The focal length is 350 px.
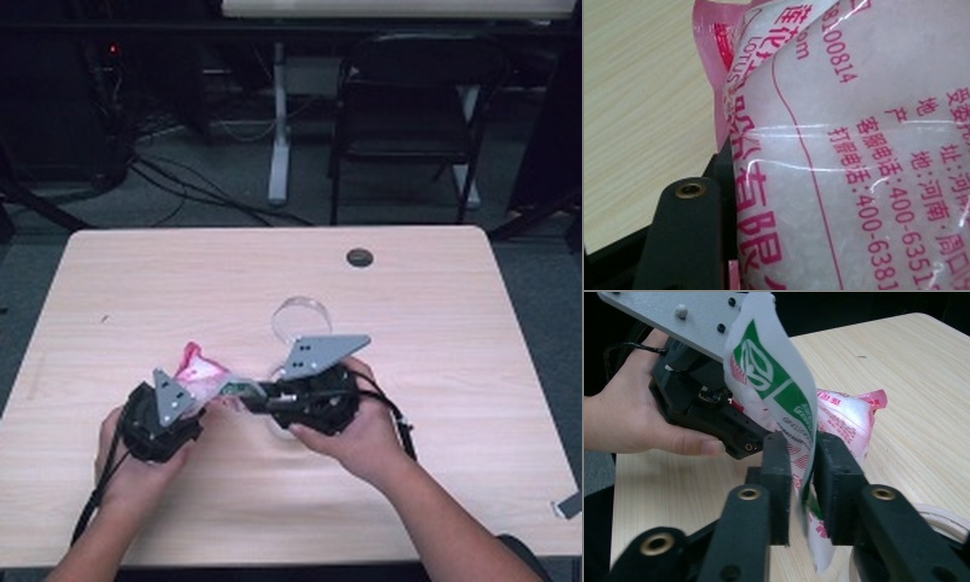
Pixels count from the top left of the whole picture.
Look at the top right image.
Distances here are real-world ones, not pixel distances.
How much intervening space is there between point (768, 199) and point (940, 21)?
66mm

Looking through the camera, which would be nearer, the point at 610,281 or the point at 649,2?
the point at 610,281

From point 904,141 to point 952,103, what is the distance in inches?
0.72

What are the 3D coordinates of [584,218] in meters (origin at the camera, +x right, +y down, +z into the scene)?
(-0.108, 0.041, 0.208)

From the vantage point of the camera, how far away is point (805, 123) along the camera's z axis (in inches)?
3.49

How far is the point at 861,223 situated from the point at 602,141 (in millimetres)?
210

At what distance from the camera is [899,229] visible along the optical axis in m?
0.08

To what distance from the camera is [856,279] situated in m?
0.07

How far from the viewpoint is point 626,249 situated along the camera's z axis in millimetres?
68

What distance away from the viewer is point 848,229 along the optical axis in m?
0.08

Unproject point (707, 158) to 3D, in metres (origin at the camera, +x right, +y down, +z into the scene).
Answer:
(-0.038, 0.008, 0.200)

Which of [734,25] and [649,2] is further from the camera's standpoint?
[649,2]

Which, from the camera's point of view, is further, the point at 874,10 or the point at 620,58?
the point at 620,58

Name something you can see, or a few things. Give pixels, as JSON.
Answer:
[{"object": "bag", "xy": [952, 142]}]

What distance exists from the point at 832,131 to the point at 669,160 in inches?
5.62

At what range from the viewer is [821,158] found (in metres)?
0.09

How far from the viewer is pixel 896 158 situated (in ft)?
0.28

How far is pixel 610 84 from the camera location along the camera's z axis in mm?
270
